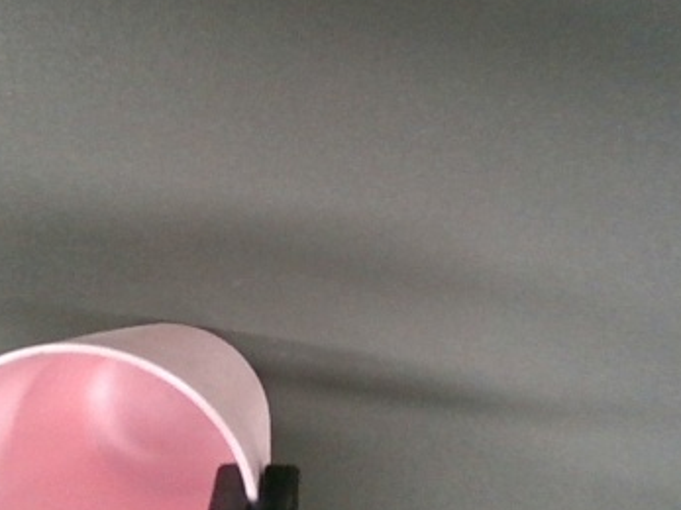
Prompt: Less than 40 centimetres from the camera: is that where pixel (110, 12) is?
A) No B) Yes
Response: B

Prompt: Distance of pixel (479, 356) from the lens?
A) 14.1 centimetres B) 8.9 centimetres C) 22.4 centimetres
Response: C

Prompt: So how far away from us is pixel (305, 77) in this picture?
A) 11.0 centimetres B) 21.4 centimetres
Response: B

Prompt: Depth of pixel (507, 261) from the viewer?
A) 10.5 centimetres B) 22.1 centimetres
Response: B

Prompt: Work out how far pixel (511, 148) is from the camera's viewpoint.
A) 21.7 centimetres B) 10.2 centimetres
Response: A

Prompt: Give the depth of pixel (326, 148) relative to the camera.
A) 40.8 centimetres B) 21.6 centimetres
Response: B

